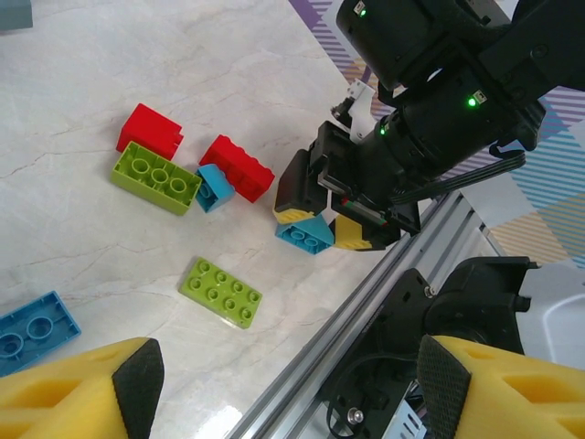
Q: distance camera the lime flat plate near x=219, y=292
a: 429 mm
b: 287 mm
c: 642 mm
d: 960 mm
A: b
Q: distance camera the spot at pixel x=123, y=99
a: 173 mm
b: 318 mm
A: b
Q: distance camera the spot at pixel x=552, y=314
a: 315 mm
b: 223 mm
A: b
